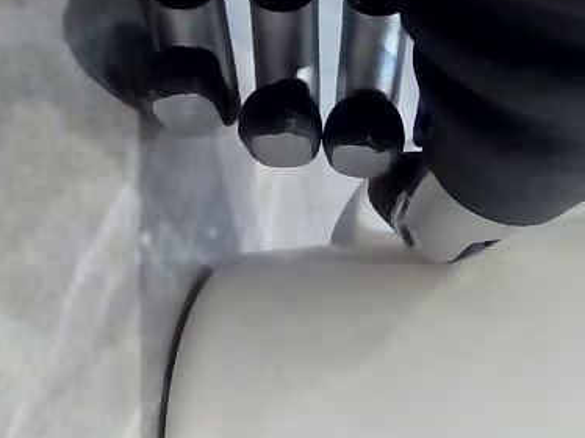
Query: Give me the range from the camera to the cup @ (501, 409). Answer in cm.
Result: That's 9.4 centimeters.
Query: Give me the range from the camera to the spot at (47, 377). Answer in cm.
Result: That's 8.1 centimeters.
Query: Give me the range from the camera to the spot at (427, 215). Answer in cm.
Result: That's 9.6 centimeters.
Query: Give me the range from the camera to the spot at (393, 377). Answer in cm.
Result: That's 10.3 centimeters.
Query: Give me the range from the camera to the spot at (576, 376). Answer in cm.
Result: That's 9.3 centimeters.
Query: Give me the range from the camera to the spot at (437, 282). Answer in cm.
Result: That's 11.1 centimeters.
